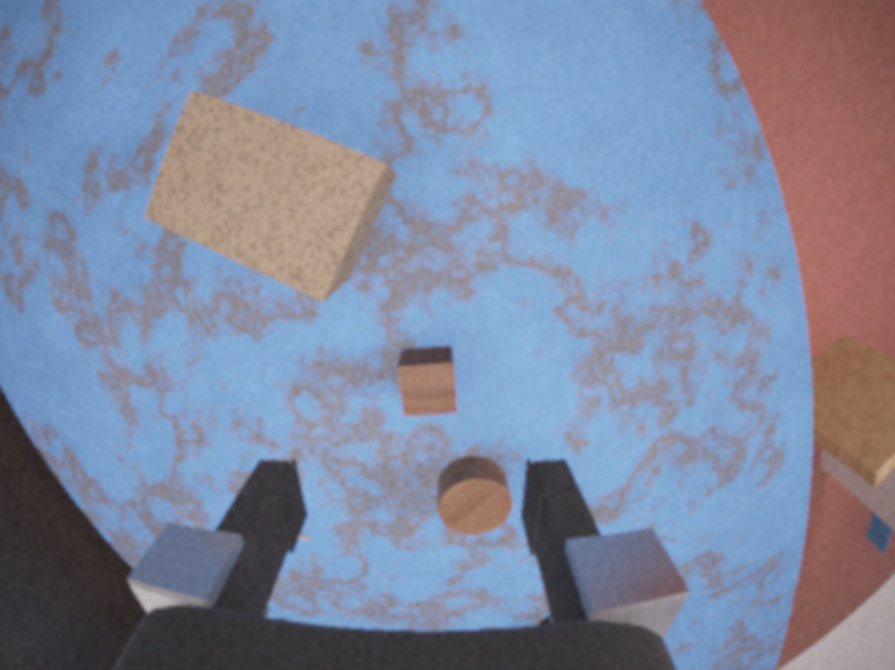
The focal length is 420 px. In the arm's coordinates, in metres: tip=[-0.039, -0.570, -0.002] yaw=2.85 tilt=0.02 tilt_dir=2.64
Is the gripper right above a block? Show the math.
Block: pixel (427, 381)
Going straight down, the gripper lands at: (418, 384)
Gap right in the image ≈ 0.004 m
Gap up in the image ≈ 0.001 m
Image right, in the arm's axes = (cos(yaw), sin(yaw)) = (cos(2.85), sin(2.85)) = (-0.958, 0.287)
Image up, in the arm's axes = (-sin(yaw), cos(yaw)) = (-0.287, -0.958)
Move = gap right · image right + gap up · image up = 0.004 · (-0.958, 0.287) + 0.001 · (-0.287, -0.958) = (-0.004, 0.000) m
Target = tip + move = (-0.039, -0.570) + (-0.004, 0.000) = (-0.043, -0.570) m
Distance to move = √((-0.004)² + 0.000²) = 0.004 m
Lined up (within 0.02 m)? 0.004 < 0.02, so yes
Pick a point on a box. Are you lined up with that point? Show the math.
Box: pixel (268, 194)
Going straight down, the gripper lands at: (418, 384)
Gap right in the image ≈ -0.056 m
Gap up in the image ≈ 0.093 m
Image right, in the arm's axes = (cos(yaw), sin(yaw)) = (cos(2.85), sin(2.85)) = (-0.958, 0.287)
Image up, in the arm's axes = (-sin(yaw), cos(yaw)) = (-0.287, -0.958)
Move = gap right · image right + gap up · image up = -0.056 · (-0.958, 0.287) + 0.093 · (-0.287, -0.958) = (0.027, -0.105) m
Target = tip + move = (-0.039, -0.570) + (0.027, -0.105) = (-0.012, -0.675) m
Distance to move = √(0.027² + (-0.105)²) = 0.108 m
Lined up (within 0.02 m)? 0.108 ≥ 0.02, so no
